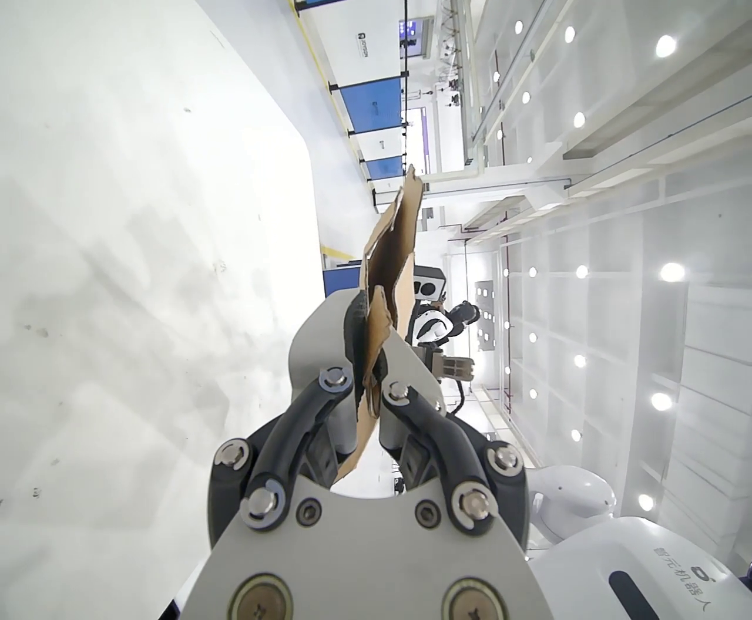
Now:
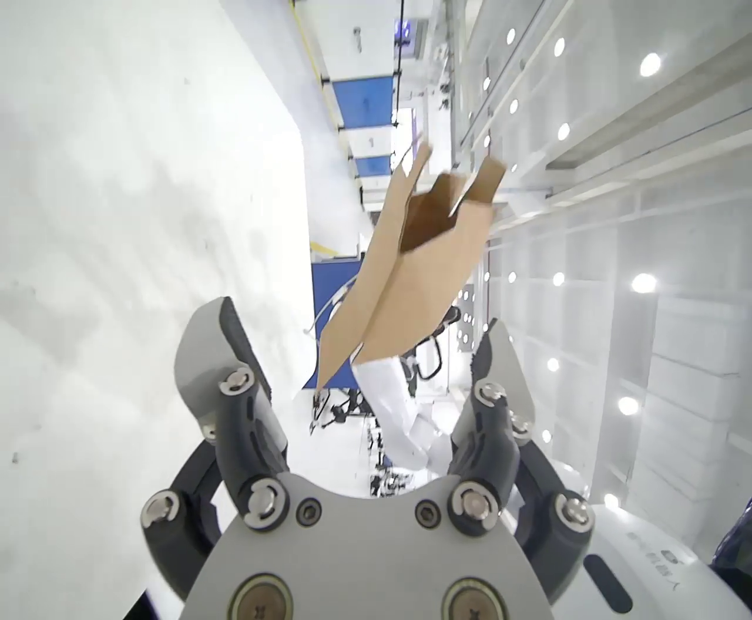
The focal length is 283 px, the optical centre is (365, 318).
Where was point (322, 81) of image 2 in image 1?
[330, 88]
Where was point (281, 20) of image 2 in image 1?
[286, 31]
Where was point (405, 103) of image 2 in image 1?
[414, 102]
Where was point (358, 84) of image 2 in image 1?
[366, 88]
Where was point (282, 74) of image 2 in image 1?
[290, 84]
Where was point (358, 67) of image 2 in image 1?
[364, 71]
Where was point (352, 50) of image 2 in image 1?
[358, 55]
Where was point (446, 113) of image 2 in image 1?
[456, 109]
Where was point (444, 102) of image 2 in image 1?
[454, 98]
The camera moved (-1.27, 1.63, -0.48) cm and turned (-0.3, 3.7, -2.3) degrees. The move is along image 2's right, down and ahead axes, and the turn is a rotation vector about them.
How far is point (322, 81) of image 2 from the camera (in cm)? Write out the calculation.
In image 1: (330, 88)
Lens distortion: too large to triangulate
Depth by eye ≈ 367.6 cm
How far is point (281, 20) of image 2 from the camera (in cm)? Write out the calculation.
In image 1: (286, 31)
Lens distortion: too large to triangulate
Depth by eye ≈ 229.4 cm
